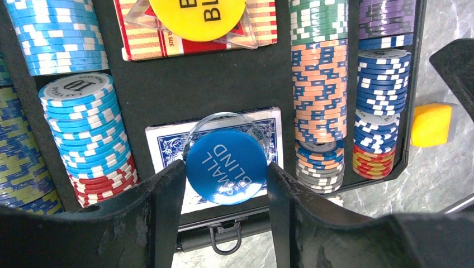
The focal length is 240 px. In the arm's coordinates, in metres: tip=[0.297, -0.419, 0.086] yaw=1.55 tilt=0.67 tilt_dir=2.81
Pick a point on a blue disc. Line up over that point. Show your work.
Blue disc: at (226, 183)
Spot straight below the gripper: (226, 163)
Offset right in the picture ≈ -0.002 m
Offset up in the picture ≈ -0.011 m
Picture right, in the arm's axes = (cos(yaw), sin(yaw)) = (cos(1.55), sin(1.55)) = (0.021, 1.000)
Picture up, in the arm's axes = (-sin(yaw), cos(yaw)) = (-1.000, 0.021)
Move = offset right × picture right + offset up × picture up = -0.002 × (0.021, 1.000) + (-0.011) × (-1.000, 0.021) = (0.011, -0.002) m
Goal = tip + move = (0.297, -0.419) + (0.011, -0.002) = (0.308, -0.421) m
Distance to move = √(0.011² + (-0.002)²) = 0.011 m
Lined up before moving (within 0.02 m)? 0.011 < 0.02, so yes
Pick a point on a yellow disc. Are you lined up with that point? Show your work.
Yellow disc: at (201, 19)
Spot straight below the gripper: (226, 163)
Offset right in the picture ≈ -0.015 m
Offset up in the picture ≈ 0.081 m
Picture right, in the arm's axes = (cos(yaw), sin(yaw)) = (cos(1.55), sin(1.55)) = (0.021, 1.000)
Picture up, in the arm's axes = (-sin(yaw), cos(yaw)) = (-1.000, 0.021)
Move = offset right × picture right + offset up × picture up = -0.015 × (0.021, 1.000) + 0.081 × (-1.000, 0.021) = (-0.081, -0.013) m
Goal = tip + move = (0.297, -0.419) + (-0.081, -0.013) = (0.216, -0.432) m
Distance to move = √((-0.081)² + (-0.013)²) = 0.082 m
Lined up (within 0.02 m)? 0.082 ≥ 0.02, so no
